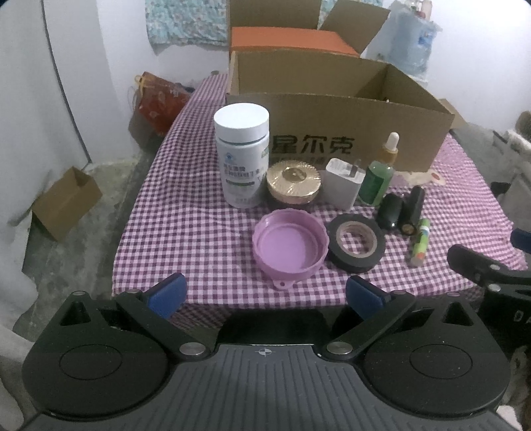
Distance between the open cardboard box @ (348, 132) and the gold-lidded jar @ (294, 184) please
Answer in cm. Tell me briefly.
Roughly 10.1 cm in a straight line.

Planning a pinch grasp: is the white pill bottle @ (242, 153) narrower than the 10 cm finger gap?
Yes.

What's the depth to the purple lid @ (288, 245), in cm? Tell me briefly.
Maybe 24.5 cm.

Checking: how far is the white charger plug @ (341, 182) from my camera right now, in cm? Answer in a sentence.
Its depth is about 25.3 cm.

Give me the range from the camera to the small green stick @ (418, 241). Answer in cm. Tell me briefly.
Maybe 23.8 cm.

